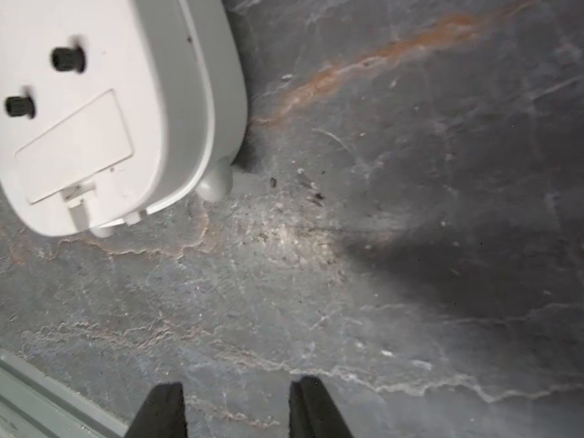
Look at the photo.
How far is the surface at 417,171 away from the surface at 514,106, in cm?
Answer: 2.6 cm
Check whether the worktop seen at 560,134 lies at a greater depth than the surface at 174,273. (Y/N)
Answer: N
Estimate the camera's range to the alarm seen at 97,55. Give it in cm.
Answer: 10.6 cm
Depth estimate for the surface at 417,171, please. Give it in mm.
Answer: 117 mm
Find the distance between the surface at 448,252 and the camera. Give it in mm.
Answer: 121 mm
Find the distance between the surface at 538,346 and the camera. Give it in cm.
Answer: 11.8 cm
